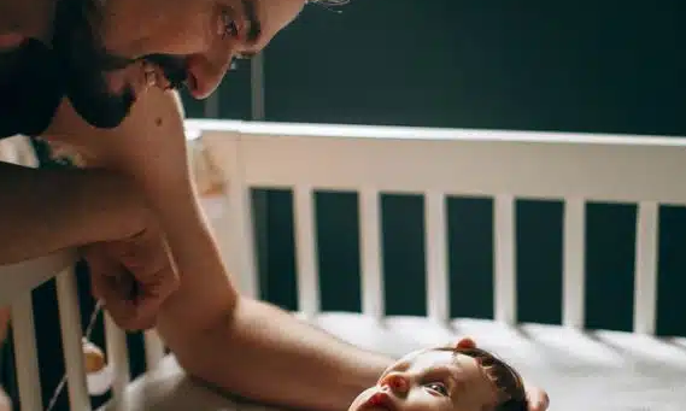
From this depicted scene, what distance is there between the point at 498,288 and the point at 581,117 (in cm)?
47

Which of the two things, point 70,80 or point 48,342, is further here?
point 48,342

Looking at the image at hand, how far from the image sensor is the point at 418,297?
2356mm

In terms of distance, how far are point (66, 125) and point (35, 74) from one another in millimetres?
169

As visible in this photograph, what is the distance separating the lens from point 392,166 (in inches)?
72.0

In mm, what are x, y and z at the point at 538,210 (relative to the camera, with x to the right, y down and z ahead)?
(339, 8, 2257)

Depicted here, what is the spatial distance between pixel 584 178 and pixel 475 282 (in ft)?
2.00

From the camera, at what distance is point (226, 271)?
1.56m

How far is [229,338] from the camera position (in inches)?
61.2

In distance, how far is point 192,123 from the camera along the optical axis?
1.94 m

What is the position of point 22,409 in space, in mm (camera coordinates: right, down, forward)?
(-365, 233, 1503)

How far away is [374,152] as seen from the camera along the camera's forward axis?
1826 mm

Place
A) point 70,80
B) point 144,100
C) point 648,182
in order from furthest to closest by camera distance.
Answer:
point 648,182, point 144,100, point 70,80

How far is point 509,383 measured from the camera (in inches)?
50.7

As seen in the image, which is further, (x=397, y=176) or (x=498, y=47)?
(x=498, y=47)

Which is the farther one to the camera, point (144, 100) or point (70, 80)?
point (144, 100)

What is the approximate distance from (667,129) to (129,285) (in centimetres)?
105

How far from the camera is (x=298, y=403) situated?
60.1 inches

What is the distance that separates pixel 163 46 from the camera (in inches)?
47.3

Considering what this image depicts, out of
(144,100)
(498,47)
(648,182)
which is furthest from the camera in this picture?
(498,47)

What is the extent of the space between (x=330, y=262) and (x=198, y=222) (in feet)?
3.01

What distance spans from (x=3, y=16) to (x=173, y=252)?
43 centimetres

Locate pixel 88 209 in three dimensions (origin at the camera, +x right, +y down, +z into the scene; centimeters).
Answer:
(-25, 0, 130)
